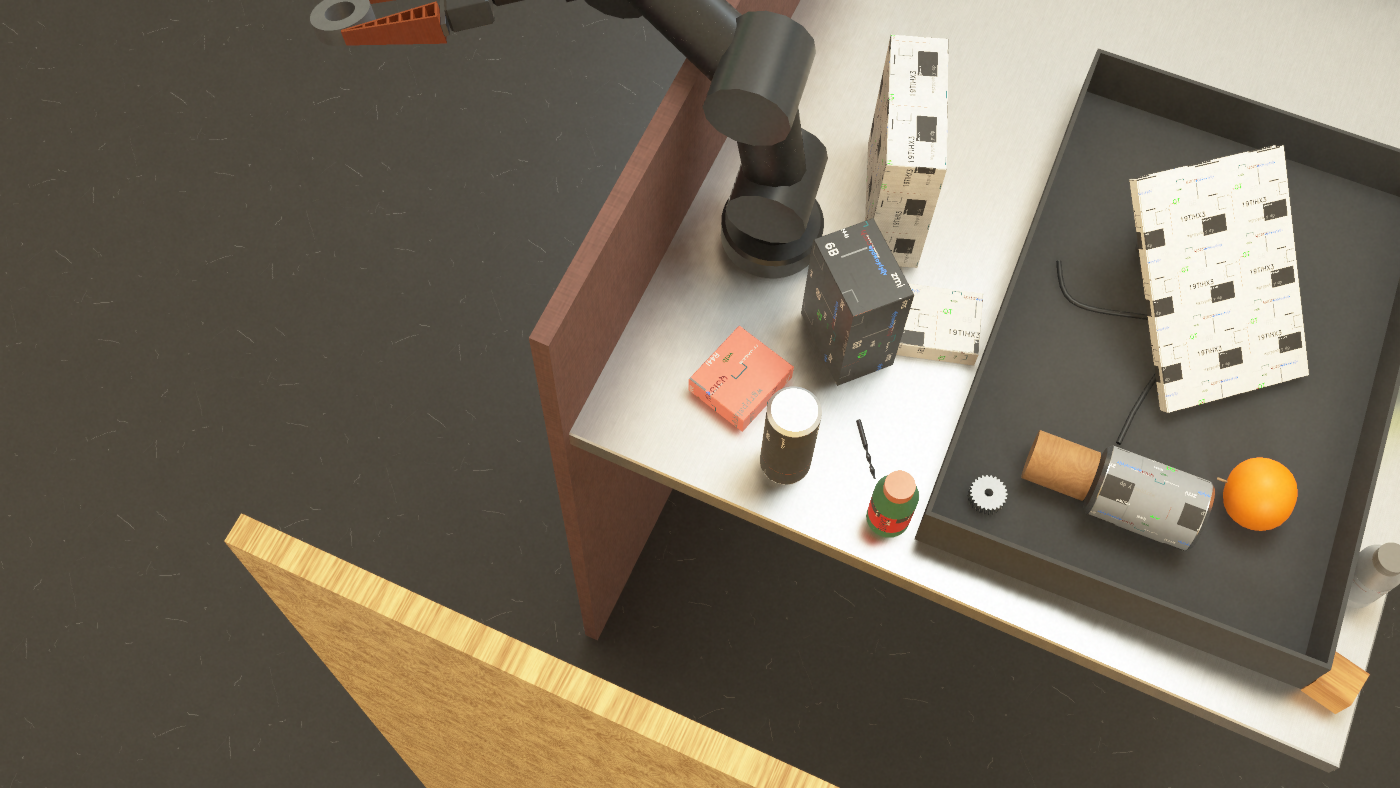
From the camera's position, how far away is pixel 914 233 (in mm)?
1615

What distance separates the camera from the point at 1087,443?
1595 millimetres

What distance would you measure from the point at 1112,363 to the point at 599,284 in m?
0.567

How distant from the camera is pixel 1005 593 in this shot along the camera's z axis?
5.018 ft

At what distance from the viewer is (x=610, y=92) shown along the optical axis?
270.5 cm

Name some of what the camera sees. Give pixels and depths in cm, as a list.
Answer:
- cylinder (1061, 465): 153.1 cm

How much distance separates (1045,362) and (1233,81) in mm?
448

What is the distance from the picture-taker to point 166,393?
2451mm

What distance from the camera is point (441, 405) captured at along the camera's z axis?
2.450 m

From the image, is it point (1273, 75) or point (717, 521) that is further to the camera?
point (717, 521)

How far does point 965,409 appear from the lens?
5.019ft

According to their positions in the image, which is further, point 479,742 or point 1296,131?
point 1296,131

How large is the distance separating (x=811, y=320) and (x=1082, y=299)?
30.2 cm

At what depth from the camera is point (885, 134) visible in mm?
1537

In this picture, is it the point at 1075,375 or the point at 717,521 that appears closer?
the point at 1075,375

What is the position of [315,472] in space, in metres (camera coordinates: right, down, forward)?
(-0.603, 0.123, 2.400)

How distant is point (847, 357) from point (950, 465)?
0.157 metres

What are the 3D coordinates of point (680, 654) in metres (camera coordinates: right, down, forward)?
(-0.029, 0.390, 2.289)
